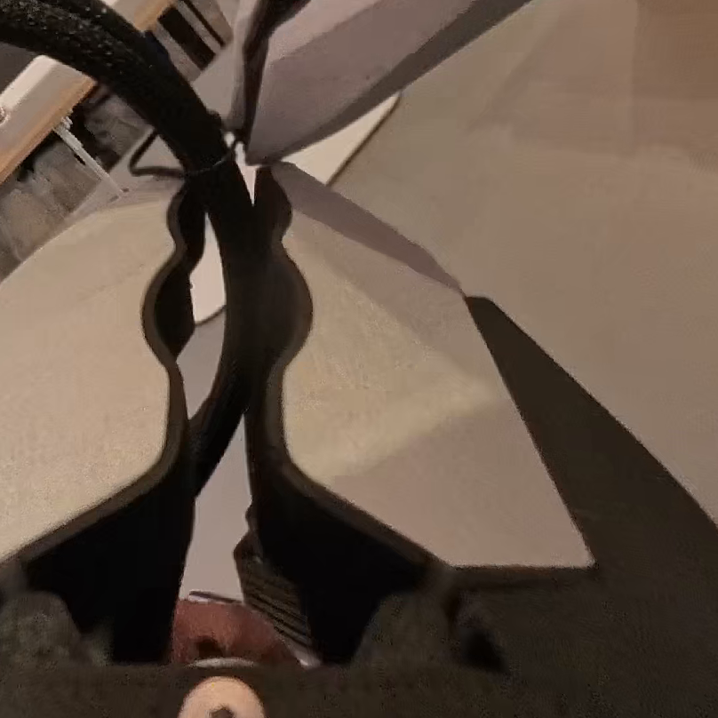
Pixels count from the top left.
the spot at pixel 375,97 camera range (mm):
106
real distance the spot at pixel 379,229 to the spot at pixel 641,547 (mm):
53
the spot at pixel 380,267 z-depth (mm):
100
